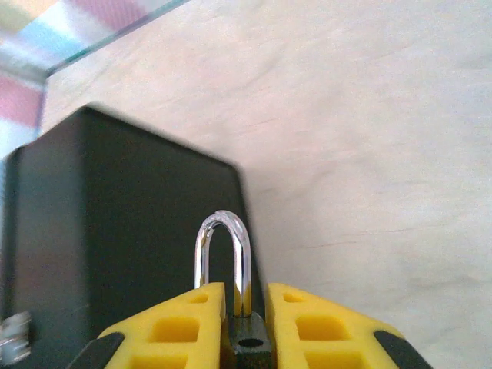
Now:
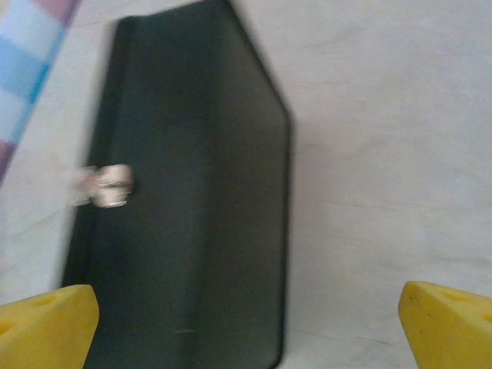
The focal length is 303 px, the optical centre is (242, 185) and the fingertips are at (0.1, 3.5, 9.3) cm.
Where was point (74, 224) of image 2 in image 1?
out of view
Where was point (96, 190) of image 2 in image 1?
[3, 346]
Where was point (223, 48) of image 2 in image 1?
[90, 150]
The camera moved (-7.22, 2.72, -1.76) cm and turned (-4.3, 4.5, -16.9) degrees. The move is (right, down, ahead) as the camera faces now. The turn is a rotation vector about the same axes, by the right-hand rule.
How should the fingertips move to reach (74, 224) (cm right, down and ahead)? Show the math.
Same point in image 1: out of view, so can't triangulate
Estimated depth ≈ 17.0 cm
Right of the camera = (x - centre x) · depth / focal length = (74 - 242) · 17.0 / 303 = -9.4 cm
Down from the camera = (y - centre y) · depth / focal length = (224 - 185) · 17.0 / 303 = 2.2 cm
From the fingertips = (right, down, depth) - fingertips = (-9.4, 2.2, 17.0) - (0.1, 3.5, 9.3) = (-9.5, -1.3, 7.7) cm
Would the fingertips close on that exact spot? no
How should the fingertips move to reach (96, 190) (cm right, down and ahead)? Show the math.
Same point in image 1: (3, 346)
Lens distortion: small
Corrected for the turn = (3, 346) rotated by (4.3, -4.5, 16.9) degrees = (-66, 247)
Parallax in x = -66 - 96 = -162 px
Pixels from centre = -66 - 242 = -308 px
Depth = (focal length · move right - pixels from centre · move ahead) / parallax = (303 · (-7.22) - (-308) · (-1.76)) / (-162) = (-2187.66 - 542.08) / (-162) = -2729.74 / (-162) = 16.9 cm
Right of the camera = (x - centre x) · depth / focal length = (96 - 242) · 16.9 / 303 = -8.1 cm
Down from the camera = (y - centre y) · depth / focal length = (190 - 185) · 16.9 / 303 = 0.3 cm
From the fingertips = (right, down, depth) - fingertips = (-8.1, 0.3, 16.9) - (0.1, 3.5, 9.3) = (-8.2, -3.2, 7.6) cm
Would the fingertips close on that exact spot? no
